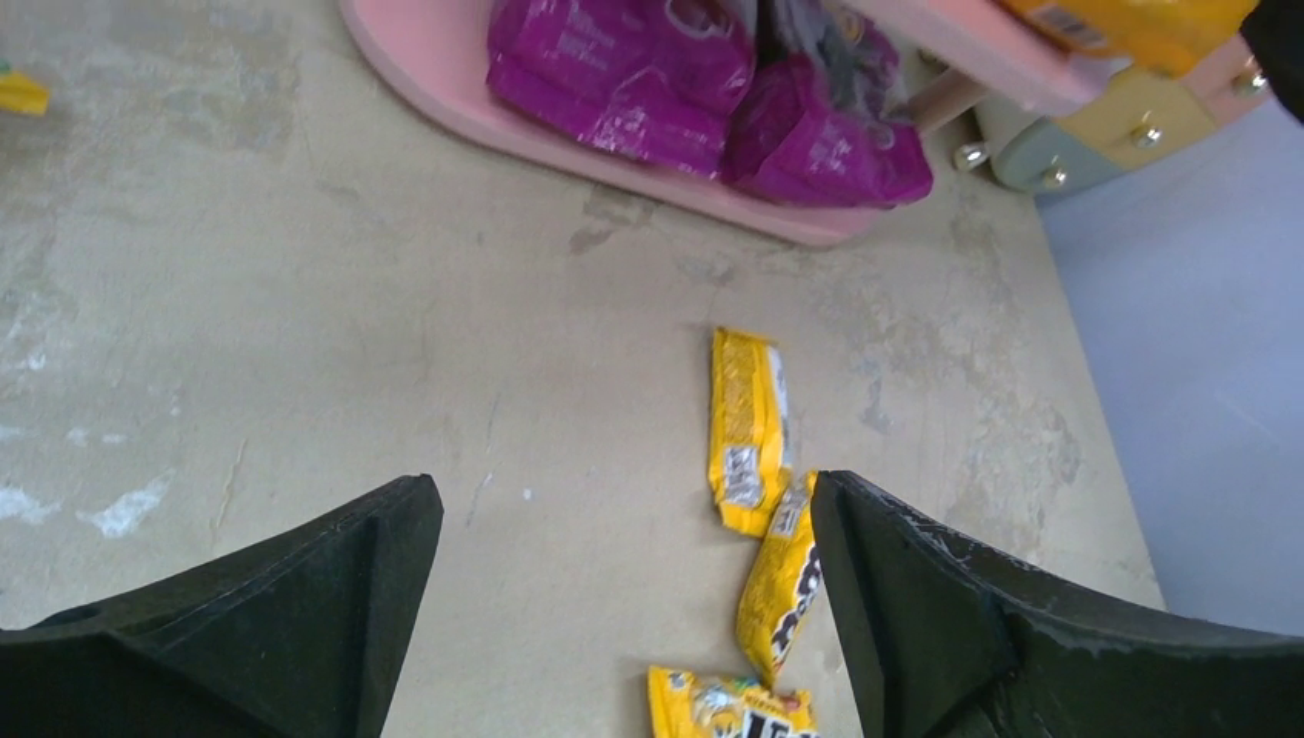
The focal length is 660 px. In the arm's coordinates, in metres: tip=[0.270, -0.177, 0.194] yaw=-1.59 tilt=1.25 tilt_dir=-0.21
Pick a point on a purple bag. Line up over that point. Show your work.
Purple bag: pixel (626, 69)
Going straight down, the gripper lands at: (429, 556)
Offset right in the image ≈ 0.047 m
Offset up in the image ≈ 0.235 m
Image right, in the arm's axes = (cos(yaw), sin(yaw)) = (cos(-1.59), sin(-1.59)) = (-0.019, -1.000)
Image up, in the arm's axes = (-sin(yaw), cos(yaw)) = (1.000, -0.019)
Move = offset right * image right + offset up * image up = 0.047 * (-0.019, -1.000) + 0.235 * (1.000, -0.019) = (0.234, -0.051) m
Goal = tip + move = (0.270, -0.177) + (0.234, -0.051) = (0.504, -0.228) m
Length of the move = sqrt(0.234^2 + (-0.051)^2) = 0.239 m
Lined up to begin with (within 0.02 m)? 0.239 >= 0.02, so no
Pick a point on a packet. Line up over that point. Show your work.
Packet: pixel (703, 706)
Going straight down, the gripper lands at: (429, 556)
Offset right in the image ≈ 0.134 m
Offset up in the image ≈ -0.064 m
Image right, in the arm's axes = (cos(yaw), sin(yaw)) = (cos(-1.59), sin(-1.59)) = (-0.019, -1.000)
Image up, in the arm's axes = (-sin(yaw), cos(yaw)) = (1.000, -0.019)
Move = offset right * image right + offset up * image up = 0.134 * (-0.019, -1.000) + (-0.064) * (1.000, -0.019) = (-0.067, -0.133) m
Goal = tip + move = (0.270, -0.177) + (-0.067, -0.133) = (0.203, -0.310) m
Length of the move = sqrt((-0.067)^2 + (-0.133)^2) = 0.149 m
Lined up to begin with (within 0.02 m)? 0.149 >= 0.02, so no
